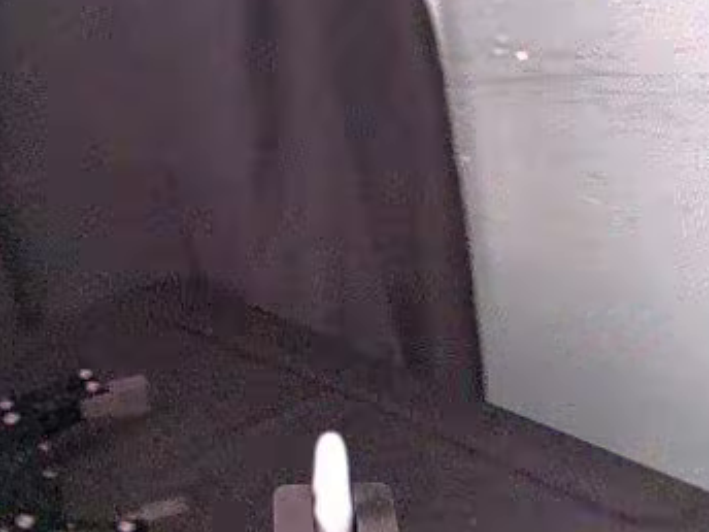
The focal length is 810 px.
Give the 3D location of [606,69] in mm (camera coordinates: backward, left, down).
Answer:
(-748, -228, -180)

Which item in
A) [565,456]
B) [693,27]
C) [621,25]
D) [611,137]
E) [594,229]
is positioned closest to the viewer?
[565,456]

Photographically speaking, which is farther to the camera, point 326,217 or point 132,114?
point 326,217

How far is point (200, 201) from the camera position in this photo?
86.3cm

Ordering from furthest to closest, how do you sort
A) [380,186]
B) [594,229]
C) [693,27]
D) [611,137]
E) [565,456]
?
[380,186] > [594,229] > [611,137] > [693,27] > [565,456]

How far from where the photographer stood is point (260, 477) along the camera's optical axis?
53.9cm

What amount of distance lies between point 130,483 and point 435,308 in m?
0.465

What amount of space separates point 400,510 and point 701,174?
419 mm

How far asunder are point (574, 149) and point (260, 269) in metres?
0.356

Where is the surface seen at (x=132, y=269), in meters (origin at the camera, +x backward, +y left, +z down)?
(-0.850, 0.236, 0.003)

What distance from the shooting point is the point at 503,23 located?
808mm

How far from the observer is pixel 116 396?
0.410 metres

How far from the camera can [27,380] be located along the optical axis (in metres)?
0.704

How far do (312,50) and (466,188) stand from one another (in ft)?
0.763

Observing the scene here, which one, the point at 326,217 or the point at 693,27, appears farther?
the point at 326,217

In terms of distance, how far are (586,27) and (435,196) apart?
0.237 metres

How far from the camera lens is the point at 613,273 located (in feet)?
2.707

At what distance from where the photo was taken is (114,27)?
75.7cm

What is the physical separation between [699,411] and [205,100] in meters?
0.571

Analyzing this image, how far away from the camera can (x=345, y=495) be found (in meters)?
0.146

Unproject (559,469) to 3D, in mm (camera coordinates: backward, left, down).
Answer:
(-505, -120, 120)

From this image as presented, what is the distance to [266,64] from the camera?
0.832m

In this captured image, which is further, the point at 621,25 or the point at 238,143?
the point at 238,143
